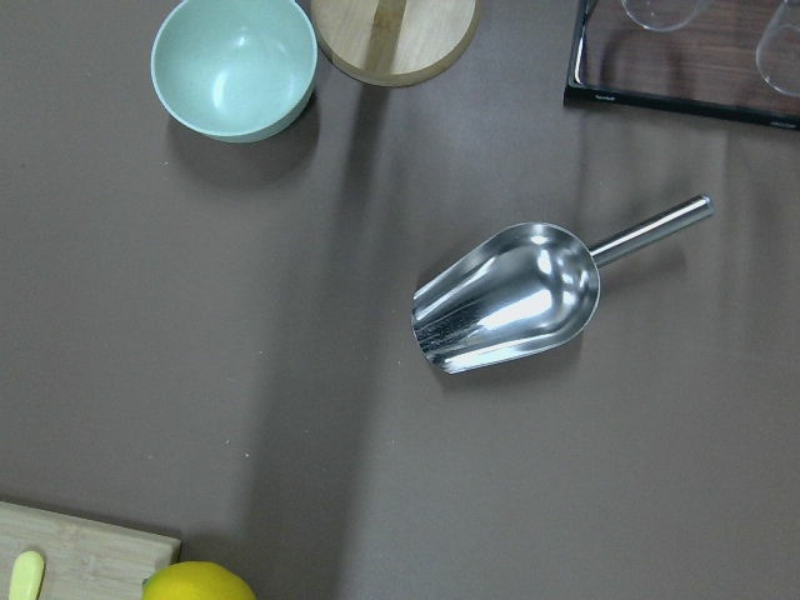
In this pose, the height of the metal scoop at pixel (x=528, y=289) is two inches.
